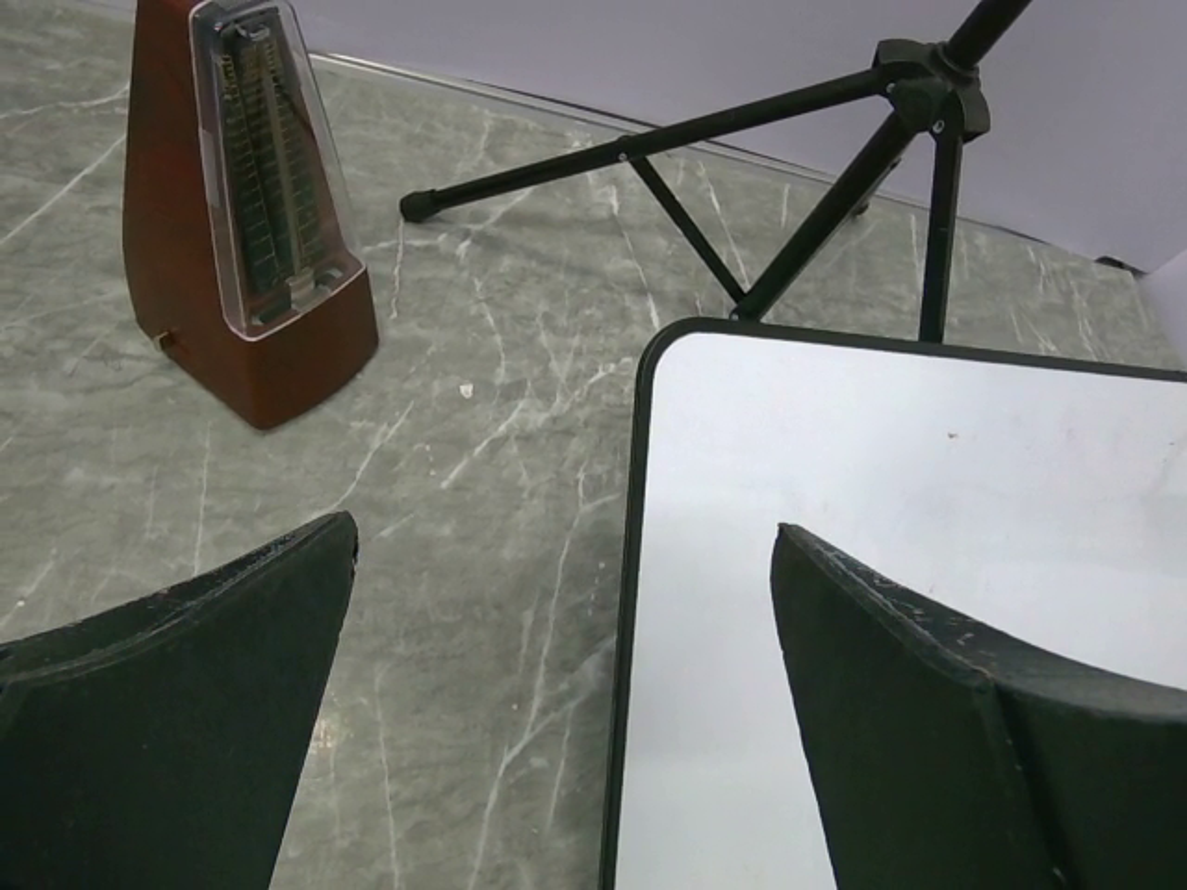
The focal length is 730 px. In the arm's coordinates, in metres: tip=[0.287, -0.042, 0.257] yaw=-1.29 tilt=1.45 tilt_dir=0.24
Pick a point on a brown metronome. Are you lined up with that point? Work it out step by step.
Brown metronome: pixel (249, 286)
Spot straight below the gripper: (405, 742)
Error right in the image: about -0.109 m
Error up in the image: about 0.171 m
Image right, in the arm's axes = (cos(yaw), sin(yaw)) = (cos(-1.29), sin(-1.29)) = (0.277, -0.961)
Image up, in the arm's axes = (-sin(yaw), cos(yaw)) = (0.961, 0.277)
Move = error right * image right + error up * image up = -0.109 * (0.277, -0.961) + 0.171 * (0.961, 0.277) = (0.134, 0.152) m
Goal = tip + move = (0.287, -0.042) + (0.134, 0.152) = (0.421, 0.110) m
Distance to move = sqrt(0.134^2 + 0.152^2) = 0.203 m
Lined up (within 0.02 m)? 0.203 >= 0.02, so no
